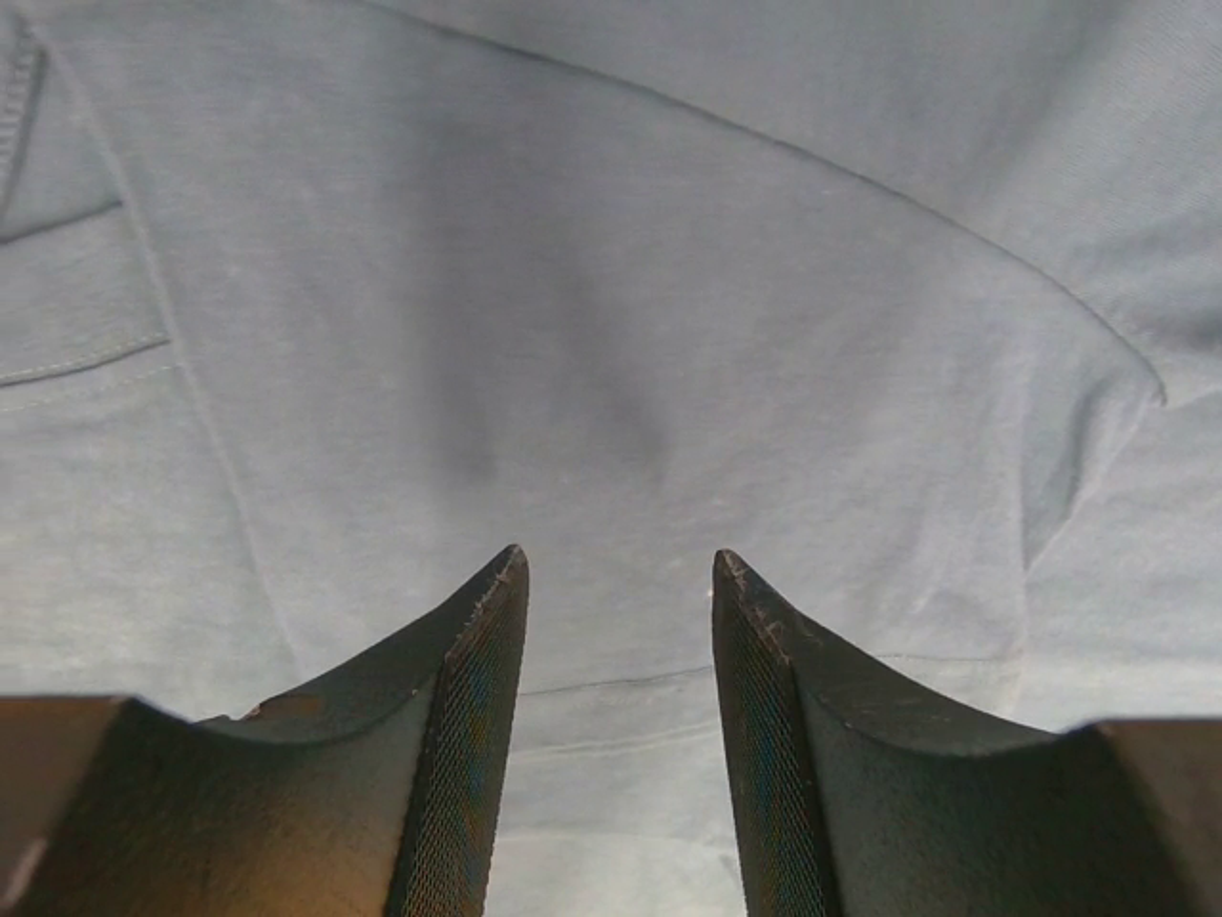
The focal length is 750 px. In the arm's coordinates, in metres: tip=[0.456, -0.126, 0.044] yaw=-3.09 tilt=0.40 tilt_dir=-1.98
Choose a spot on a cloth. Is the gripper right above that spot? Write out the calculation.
Cloth: at (631, 287)
Spot straight below the gripper: (595, 487)
Gap right in the image ≈ 0.007 m
Gap up in the image ≈ 0.048 m
Image right, in the arm's axes = (cos(yaw), sin(yaw)) = (cos(-3.09), sin(-3.09)) = (-0.999, -0.052)
Image up, in the arm's axes = (-sin(yaw), cos(yaw)) = (0.052, -0.999)
Move = gap right * image right + gap up * image up = 0.007 * (-0.999, -0.052) + 0.048 * (0.052, -0.999) = (-0.004, -0.048) m
Target = tip + move = (0.456, -0.126) + (-0.004, -0.048) = (0.452, -0.174) m
Length of the move = sqrt((-0.004)^2 + (-0.048)^2) = 0.048 m
Lined up (within 0.02 m)? 0.048 >= 0.02, so no
